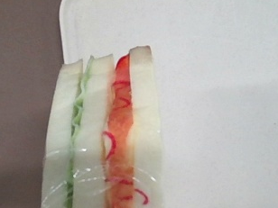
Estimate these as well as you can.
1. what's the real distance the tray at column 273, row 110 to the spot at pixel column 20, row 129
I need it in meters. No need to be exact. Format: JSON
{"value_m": 0.22}
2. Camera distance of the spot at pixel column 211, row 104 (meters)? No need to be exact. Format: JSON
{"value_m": 0.31}
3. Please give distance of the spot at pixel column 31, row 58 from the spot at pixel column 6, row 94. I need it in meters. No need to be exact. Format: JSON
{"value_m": 0.04}
